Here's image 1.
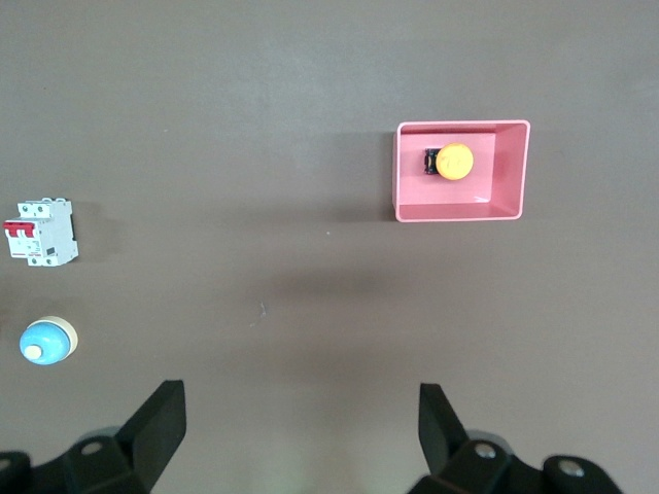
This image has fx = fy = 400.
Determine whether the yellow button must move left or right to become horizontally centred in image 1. left
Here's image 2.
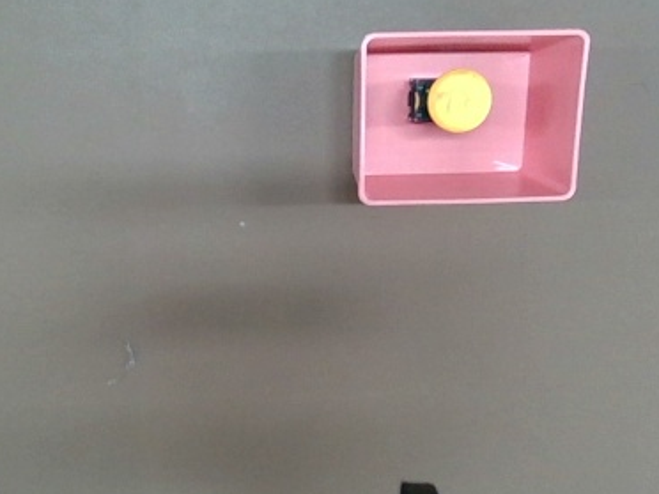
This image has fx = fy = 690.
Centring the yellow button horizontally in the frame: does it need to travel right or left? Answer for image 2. left
